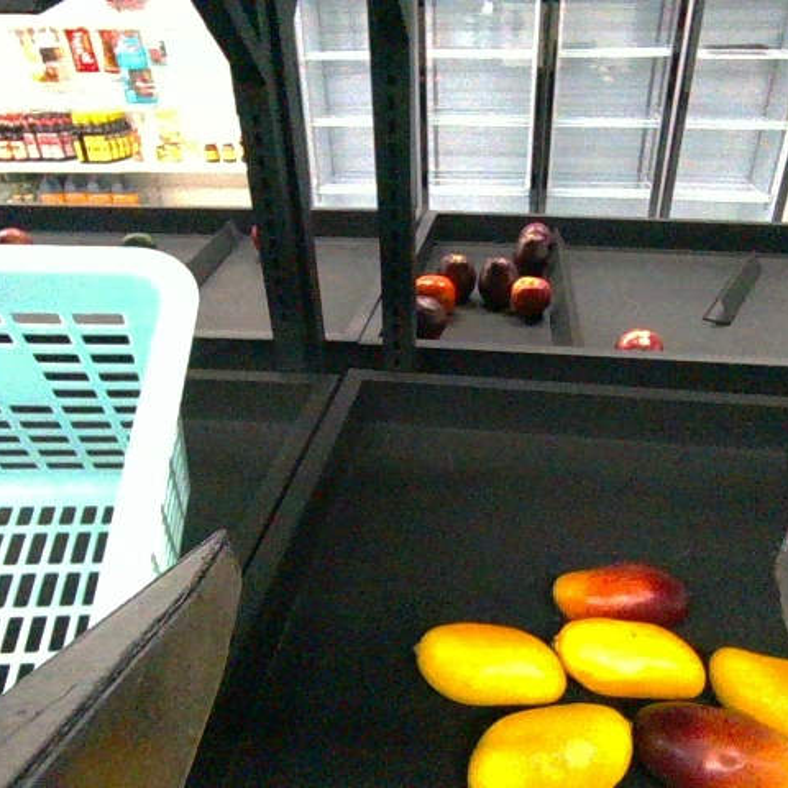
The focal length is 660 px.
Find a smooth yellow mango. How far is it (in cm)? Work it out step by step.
Pixel: (490, 662)
Edge pixels: (417, 664), (560, 664)
Apparent span = 560 − 417 = 143 px
Physical span ≈ 11.7 cm
Depth = focal length × physical span ÷ apparent span = 660 × 11.7 ÷ 143 = 54.0 cm
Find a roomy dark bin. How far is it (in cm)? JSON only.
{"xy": [457, 476], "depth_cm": 79.3}
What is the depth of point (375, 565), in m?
0.664
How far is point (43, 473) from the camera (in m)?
0.449
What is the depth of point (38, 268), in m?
0.321
